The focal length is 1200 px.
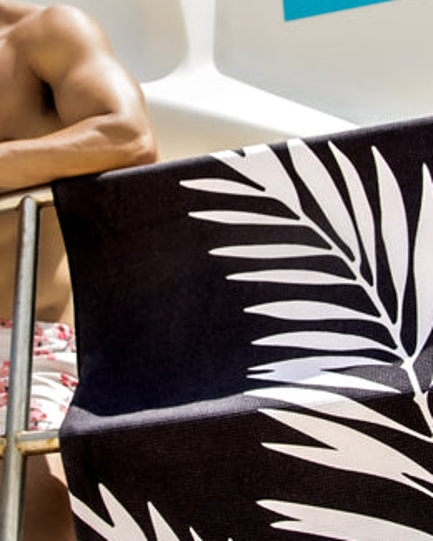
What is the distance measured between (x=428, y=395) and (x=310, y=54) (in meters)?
1.42

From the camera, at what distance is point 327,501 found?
1.31 meters

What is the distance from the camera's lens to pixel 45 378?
1728 millimetres

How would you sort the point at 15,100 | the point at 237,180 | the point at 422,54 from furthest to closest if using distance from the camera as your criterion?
the point at 422,54, the point at 15,100, the point at 237,180

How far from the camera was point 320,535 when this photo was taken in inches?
51.3

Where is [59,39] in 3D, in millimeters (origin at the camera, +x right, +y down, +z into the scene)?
(-250, -364, 1966)

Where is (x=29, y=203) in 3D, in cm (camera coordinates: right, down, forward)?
(-25, -9, 164)

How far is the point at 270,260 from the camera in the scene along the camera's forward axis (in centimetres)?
151

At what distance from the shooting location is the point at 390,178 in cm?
150

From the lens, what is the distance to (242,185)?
1.56 m

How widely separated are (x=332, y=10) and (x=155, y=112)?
1.43ft

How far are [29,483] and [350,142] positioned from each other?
64 cm

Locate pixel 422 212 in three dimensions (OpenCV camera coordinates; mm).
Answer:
(248, -69, 1465)

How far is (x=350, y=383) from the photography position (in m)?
1.35

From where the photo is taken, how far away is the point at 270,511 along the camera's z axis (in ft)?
4.36

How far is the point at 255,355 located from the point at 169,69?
50.3 inches

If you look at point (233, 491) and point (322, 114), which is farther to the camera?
point (322, 114)

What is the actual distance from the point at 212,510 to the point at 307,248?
351 mm

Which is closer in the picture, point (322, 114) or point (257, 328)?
point (257, 328)

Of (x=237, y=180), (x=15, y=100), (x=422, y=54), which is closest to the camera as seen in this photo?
(x=237, y=180)

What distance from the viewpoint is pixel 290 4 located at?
2643 millimetres

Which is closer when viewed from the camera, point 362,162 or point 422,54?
point 362,162

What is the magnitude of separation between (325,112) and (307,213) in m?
1.06
